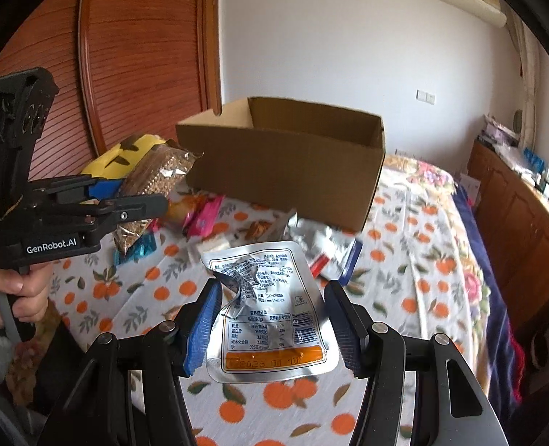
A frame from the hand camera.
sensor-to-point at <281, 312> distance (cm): 10.2
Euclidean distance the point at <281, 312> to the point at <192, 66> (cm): 127.6
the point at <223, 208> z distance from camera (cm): 33.4
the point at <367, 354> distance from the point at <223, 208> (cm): 30.0
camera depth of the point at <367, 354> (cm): 6.3
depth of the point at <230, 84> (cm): 193.0
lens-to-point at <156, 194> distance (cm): 14.3
